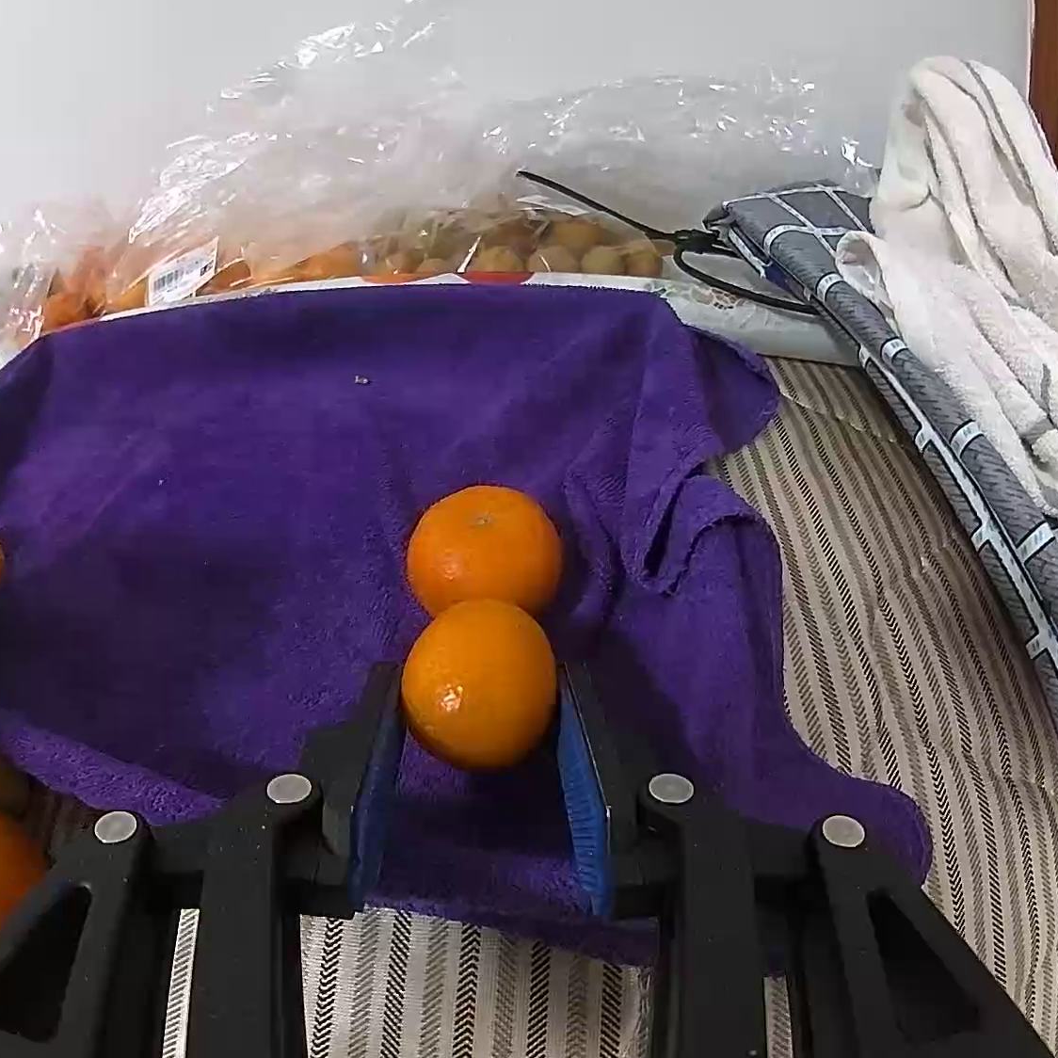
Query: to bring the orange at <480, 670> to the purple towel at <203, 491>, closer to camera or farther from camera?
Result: farther
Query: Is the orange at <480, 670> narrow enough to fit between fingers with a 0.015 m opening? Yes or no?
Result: no
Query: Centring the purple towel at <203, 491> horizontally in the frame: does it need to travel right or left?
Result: right
